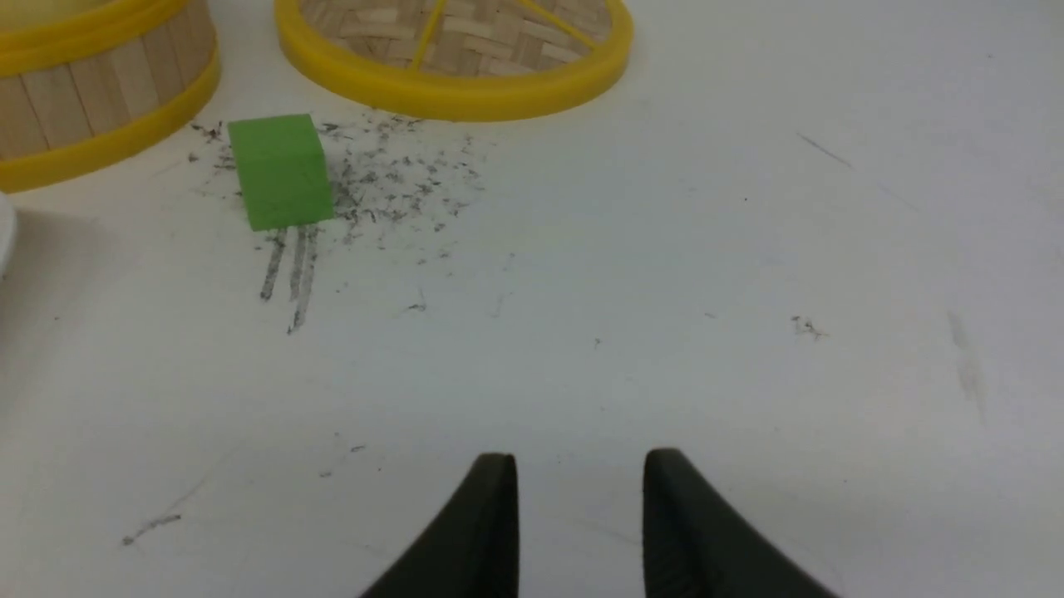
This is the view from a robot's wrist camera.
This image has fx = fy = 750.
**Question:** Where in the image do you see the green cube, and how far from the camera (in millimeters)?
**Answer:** (280, 171), 299 mm

